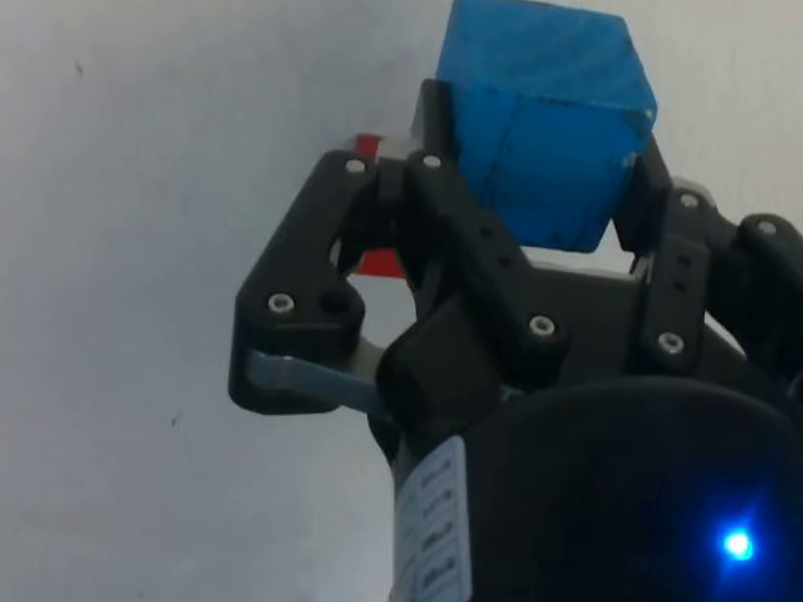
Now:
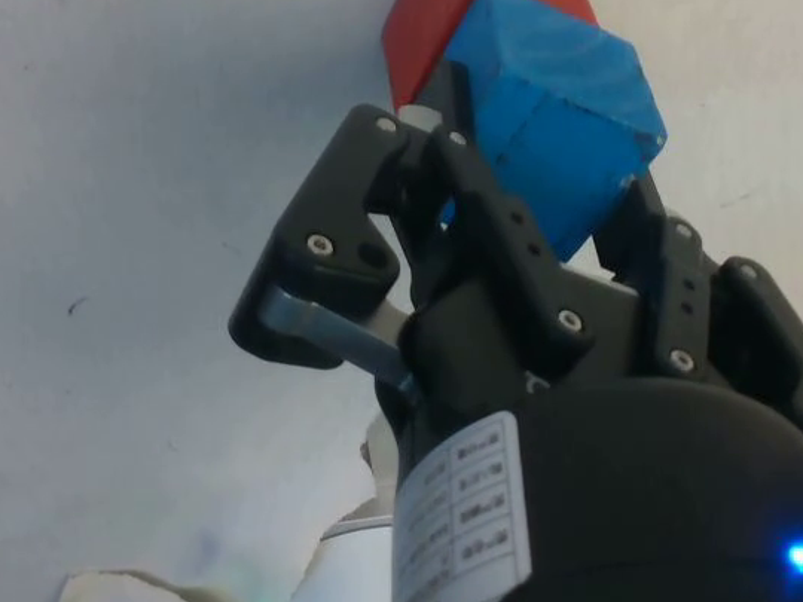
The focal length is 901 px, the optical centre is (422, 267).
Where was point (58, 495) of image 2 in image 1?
[186, 572]
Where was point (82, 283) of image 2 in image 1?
[177, 404]
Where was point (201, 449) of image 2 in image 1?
[286, 526]
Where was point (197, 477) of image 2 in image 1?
[287, 550]
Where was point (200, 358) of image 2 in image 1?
[269, 452]
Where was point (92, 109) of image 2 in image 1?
[165, 287]
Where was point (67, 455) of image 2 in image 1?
[188, 538]
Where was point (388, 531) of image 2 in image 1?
hidden
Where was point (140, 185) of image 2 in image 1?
[204, 331]
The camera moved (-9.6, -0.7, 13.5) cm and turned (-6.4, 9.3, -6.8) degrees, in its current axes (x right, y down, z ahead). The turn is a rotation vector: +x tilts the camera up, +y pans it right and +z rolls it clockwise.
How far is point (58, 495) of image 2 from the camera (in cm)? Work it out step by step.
Match in image 1: (186, 572)
Lens distortion: small
Corrected for the turn = (186, 572) rotated by (6.4, -9.3, 6.8) degrees = (1, 439)
Shift in x = 1 − 58 = -57 px
Pixels from centre = 1 − 422 = -421 px
Depth = (focal length × move right − pixels from centre × move ahead) / shift = (901 × (-9.6) − (-421) × 13.5) / (-57) = (-8649.6 − (-5683.5)) / (-57) = -2966.1 / (-57) = 52.0 cm
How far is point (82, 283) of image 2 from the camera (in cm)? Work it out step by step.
Match in image 1: (177, 404)
Lens distortion: small
Corrected for the turn = (177, 404) rotated by (6.4, -9.3, 6.8) degrees = (5, 267)
Shift in x = 5 − 82 = -77 px
Pixels from centre = 5 − 422 = -417 px
Depth = (focal length × move right − pixels from centre × move ahead) / shift = (901 × (-9.6) − (-417) × 13.5) / (-77) = (-8649.6 − (-5629.5)) / (-77) = -3020.1 / (-77) = 39.2 cm
